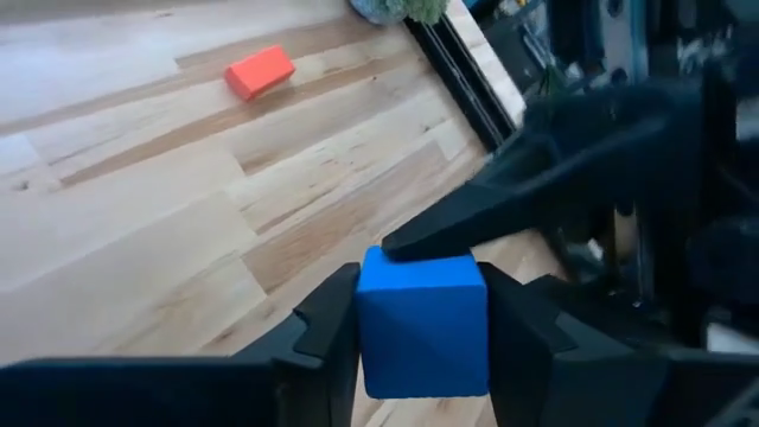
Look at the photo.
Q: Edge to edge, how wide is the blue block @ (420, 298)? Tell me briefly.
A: It's about 2.9 centimetres across.
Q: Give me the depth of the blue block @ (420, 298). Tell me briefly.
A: Somewhere near 8.6 centimetres.
